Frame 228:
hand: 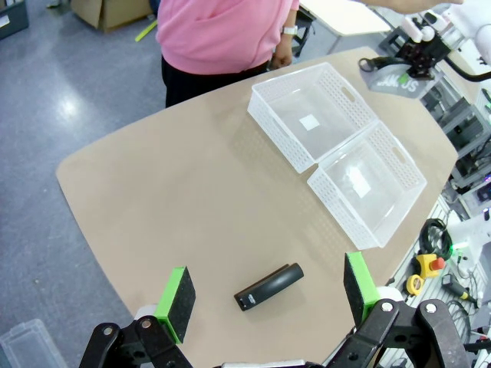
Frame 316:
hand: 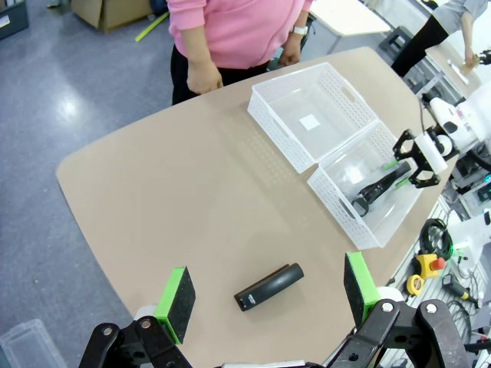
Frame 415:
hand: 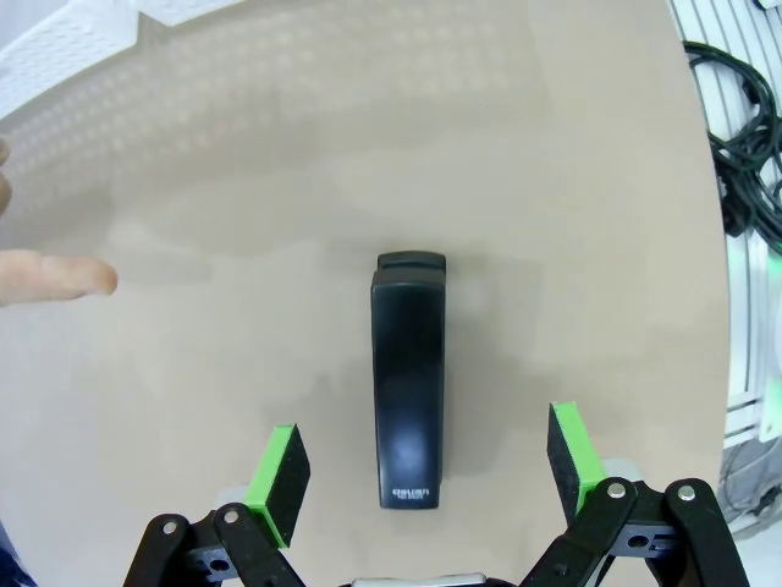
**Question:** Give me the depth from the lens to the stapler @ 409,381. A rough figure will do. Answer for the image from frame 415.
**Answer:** around 171 mm

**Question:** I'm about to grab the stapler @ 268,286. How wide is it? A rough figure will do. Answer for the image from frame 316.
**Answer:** around 34 mm

